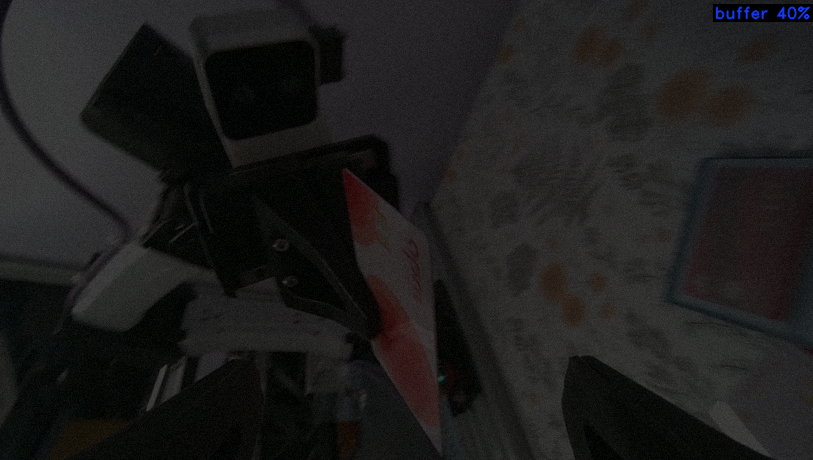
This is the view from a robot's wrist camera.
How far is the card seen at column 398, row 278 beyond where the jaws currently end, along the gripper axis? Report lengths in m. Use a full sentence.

The axial distance from the jaws to the card seen at column 398, row 278 is 0.031 m.

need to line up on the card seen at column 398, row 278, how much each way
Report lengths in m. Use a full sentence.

The sideways and vertical offset from the gripper's axis to the card seen at column 398, row 278 is 0.006 m left and 0.009 m up.

